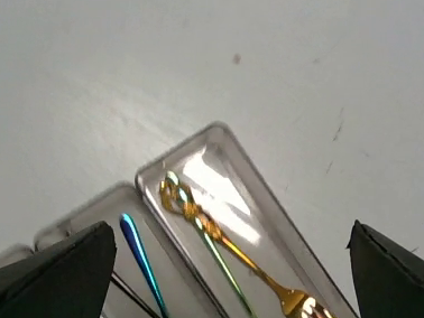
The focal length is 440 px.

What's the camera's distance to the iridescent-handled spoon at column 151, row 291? about 357 millimetres
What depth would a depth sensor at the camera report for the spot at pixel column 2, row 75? about 381 millimetres
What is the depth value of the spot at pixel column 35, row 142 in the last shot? about 373 millimetres
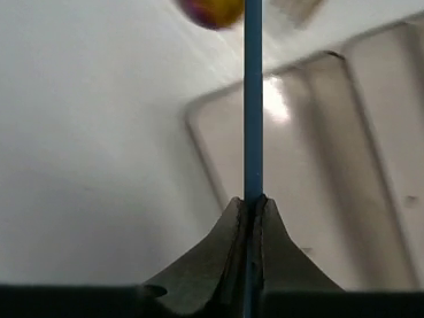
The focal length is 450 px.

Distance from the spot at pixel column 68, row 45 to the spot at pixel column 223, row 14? about 84 millimetres
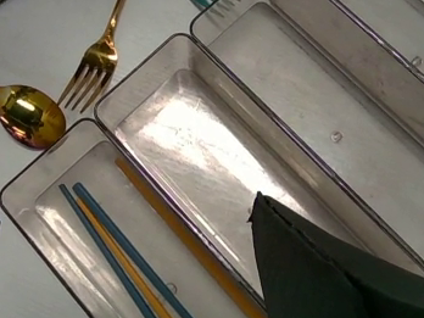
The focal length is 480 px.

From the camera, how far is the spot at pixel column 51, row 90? about 349 millimetres
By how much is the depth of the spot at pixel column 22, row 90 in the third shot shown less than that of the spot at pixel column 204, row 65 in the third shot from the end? 64 millimetres
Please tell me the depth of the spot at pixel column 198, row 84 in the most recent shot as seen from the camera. about 353 millimetres
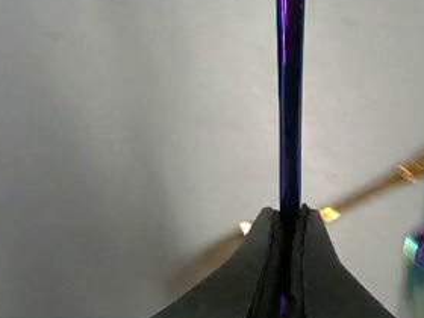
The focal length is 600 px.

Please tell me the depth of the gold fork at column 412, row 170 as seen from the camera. about 315 millimetres
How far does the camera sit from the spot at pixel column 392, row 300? about 318 millimetres
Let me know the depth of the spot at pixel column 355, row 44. about 311 millimetres
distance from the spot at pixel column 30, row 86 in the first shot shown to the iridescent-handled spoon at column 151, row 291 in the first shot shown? about 197 millimetres
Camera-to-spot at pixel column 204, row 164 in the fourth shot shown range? about 310 millimetres
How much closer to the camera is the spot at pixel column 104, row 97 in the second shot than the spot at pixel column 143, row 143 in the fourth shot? 56 millimetres
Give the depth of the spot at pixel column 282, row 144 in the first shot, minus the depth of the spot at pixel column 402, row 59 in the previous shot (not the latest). 88 millimetres
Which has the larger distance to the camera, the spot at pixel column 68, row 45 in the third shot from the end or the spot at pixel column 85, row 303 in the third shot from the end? the spot at pixel column 68, row 45 in the third shot from the end
